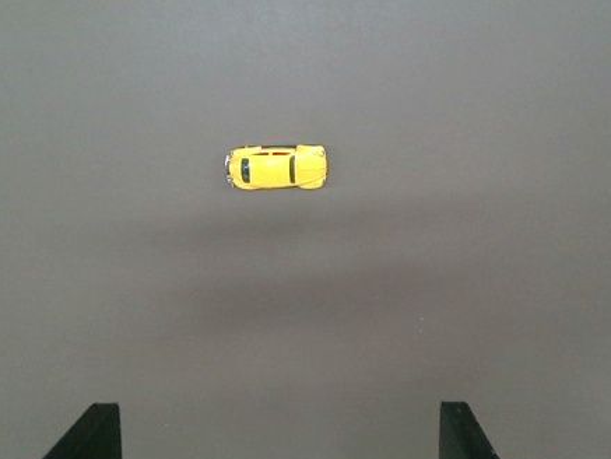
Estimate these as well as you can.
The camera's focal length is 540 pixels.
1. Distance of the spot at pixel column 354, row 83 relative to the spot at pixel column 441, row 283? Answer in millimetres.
The distance is about 255 millimetres.
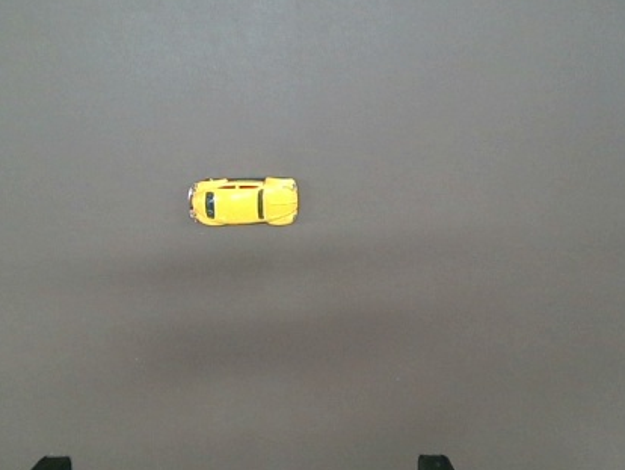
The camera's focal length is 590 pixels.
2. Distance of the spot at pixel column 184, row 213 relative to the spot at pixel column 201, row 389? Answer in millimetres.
The distance is about 198 millimetres.
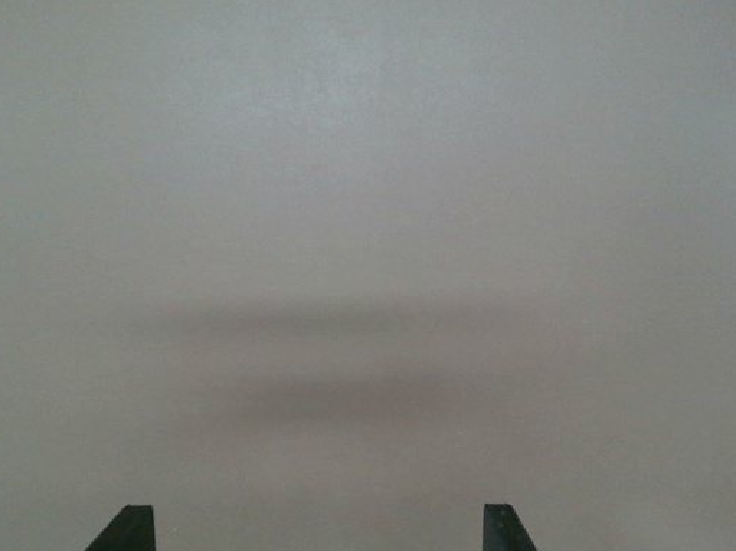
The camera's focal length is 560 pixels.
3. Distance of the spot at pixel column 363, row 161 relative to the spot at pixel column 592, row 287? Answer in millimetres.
The distance is about 274 millimetres.
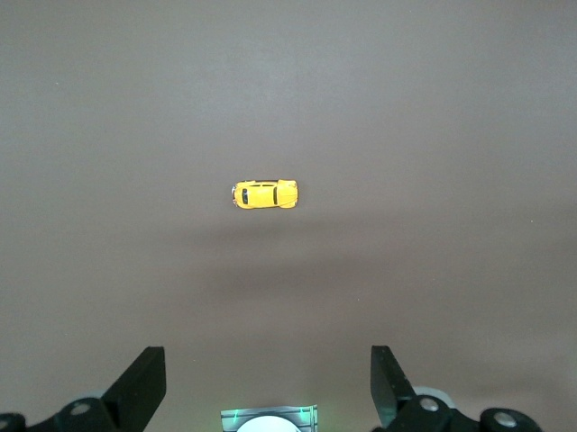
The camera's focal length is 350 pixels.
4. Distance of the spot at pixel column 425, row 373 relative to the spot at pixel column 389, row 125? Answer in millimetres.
The distance is about 494 millimetres.
